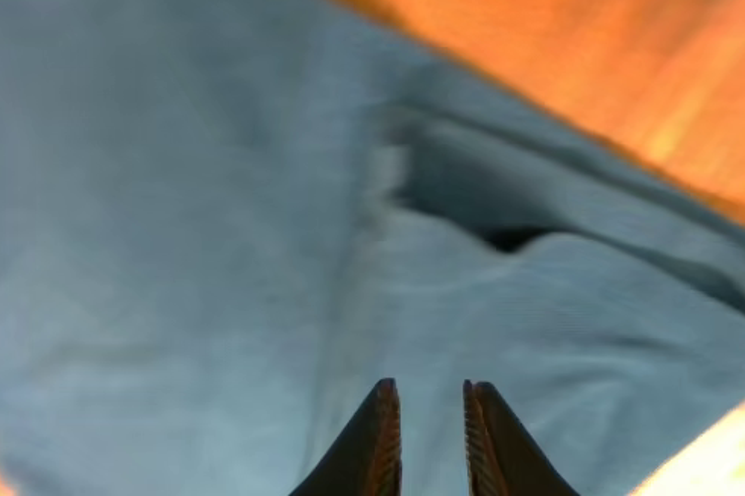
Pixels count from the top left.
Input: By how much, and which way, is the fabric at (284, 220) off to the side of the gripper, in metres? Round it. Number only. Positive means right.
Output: -0.07
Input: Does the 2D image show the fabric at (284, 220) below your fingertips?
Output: no
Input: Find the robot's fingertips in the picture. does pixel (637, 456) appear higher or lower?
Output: lower
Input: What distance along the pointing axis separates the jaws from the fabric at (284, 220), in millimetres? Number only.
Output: 117
